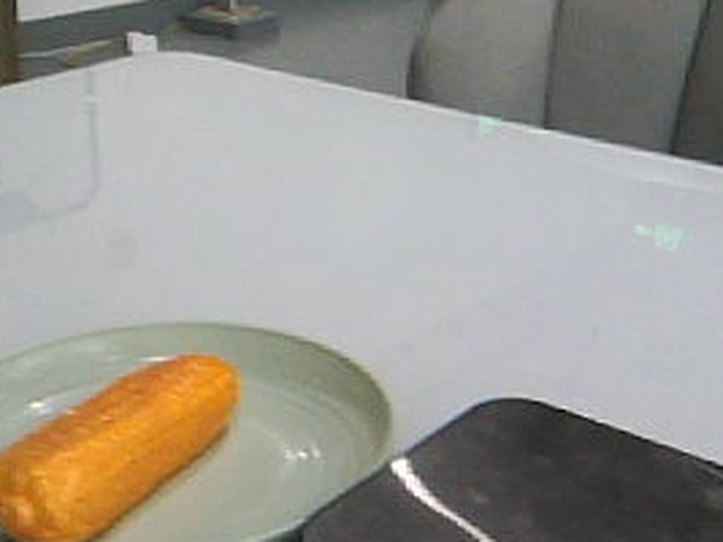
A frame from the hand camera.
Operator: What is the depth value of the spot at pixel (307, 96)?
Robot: That's 1127 mm.
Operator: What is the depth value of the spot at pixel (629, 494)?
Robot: That's 476 mm.
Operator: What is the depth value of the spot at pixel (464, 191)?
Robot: That's 904 mm.
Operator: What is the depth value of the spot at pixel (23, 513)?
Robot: That's 481 mm.
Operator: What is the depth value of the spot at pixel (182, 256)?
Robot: That's 793 mm.
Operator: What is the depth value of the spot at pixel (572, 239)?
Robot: That's 824 mm.
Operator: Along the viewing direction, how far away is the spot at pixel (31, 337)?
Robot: Depth: 690 mm.
